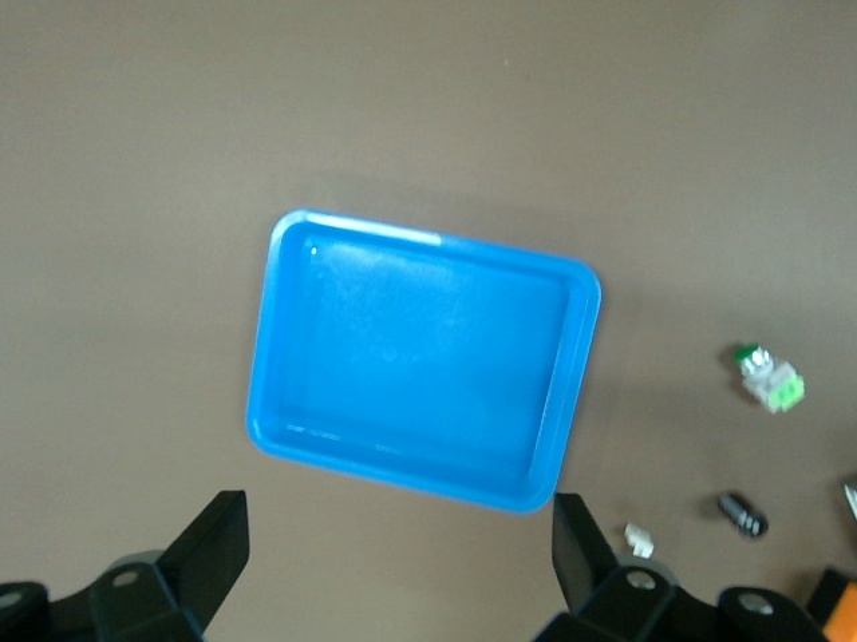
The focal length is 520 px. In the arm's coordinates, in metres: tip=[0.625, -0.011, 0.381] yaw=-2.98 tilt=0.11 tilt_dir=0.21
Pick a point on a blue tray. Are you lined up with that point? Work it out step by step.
Blue tray: pixel (422, 360)
Going straight down, the gripper lands at: (465, 351)
Offset right in the picture ≈ -0.045 m
Offset up in the picture ≈ -0.010 m
Picture right, in the arm's axes = (cos(yaw), sin(yaw)) = (cos(-2.98), sin(-2.98)) = (-0.987, -0.161)
Picture up, in the arm's axes = (-sin(yaw), cos(yaw)) = (0.161, -0.987)
Move = offset right · picture right + offset up · picture up = -0.045 · (-0.987, -0.161) + (-0.010) · (0.161, -0.987) = (0.043, 0.017) m
Goal = tip + move = (0.625, -0.011) + (0.043, 0.017) = (0.668, 0.006) m
Length of the move = √(0.043² + 0.017²) = 0.046 m
Lined up (within 0.02 m)? 0.046 ≥ 0.02, so no
